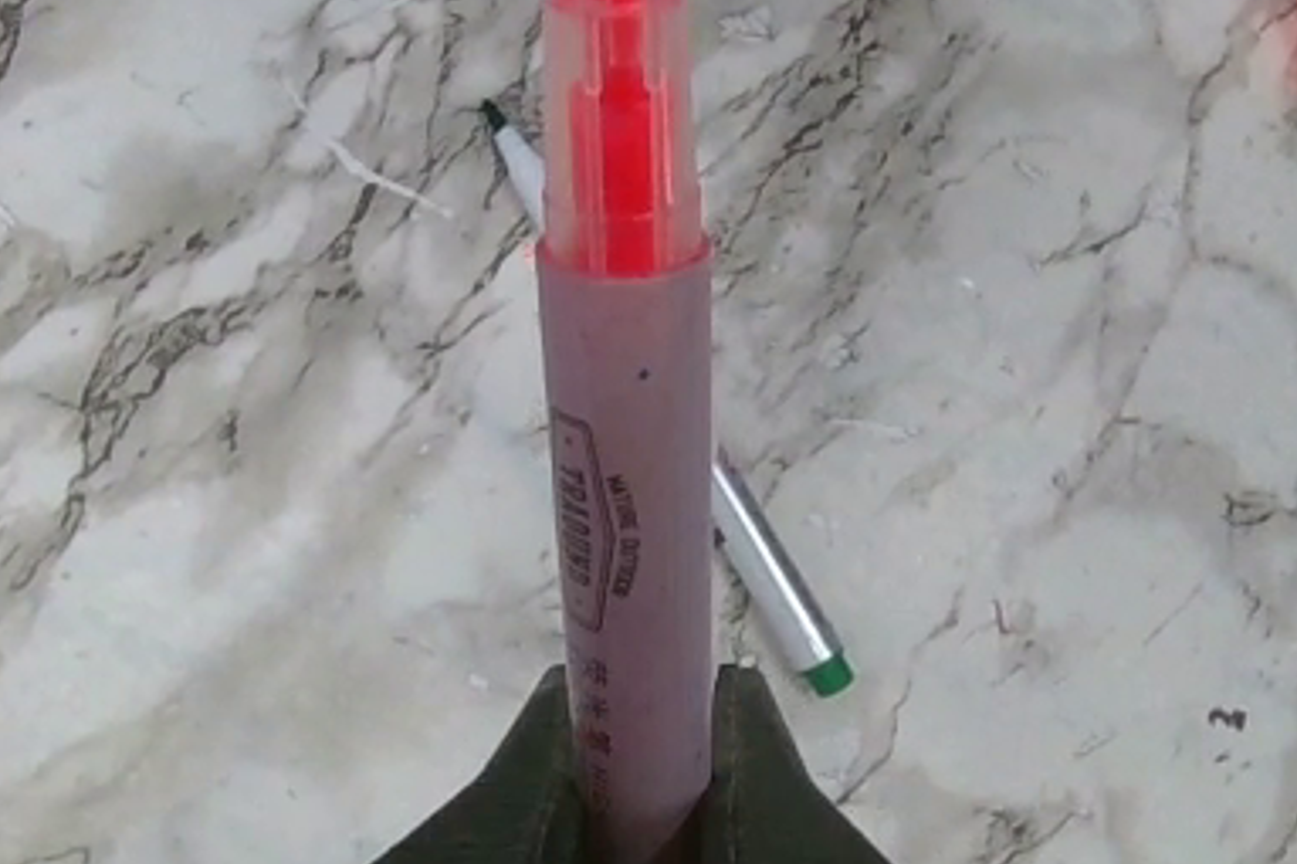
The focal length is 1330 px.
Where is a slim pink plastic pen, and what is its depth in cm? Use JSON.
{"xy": [621, 262], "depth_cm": 8.0}
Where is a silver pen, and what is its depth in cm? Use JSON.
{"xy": [777, 591], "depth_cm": 26.7}
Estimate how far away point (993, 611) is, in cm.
28.5
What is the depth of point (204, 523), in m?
0.251
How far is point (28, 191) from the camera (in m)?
0.243
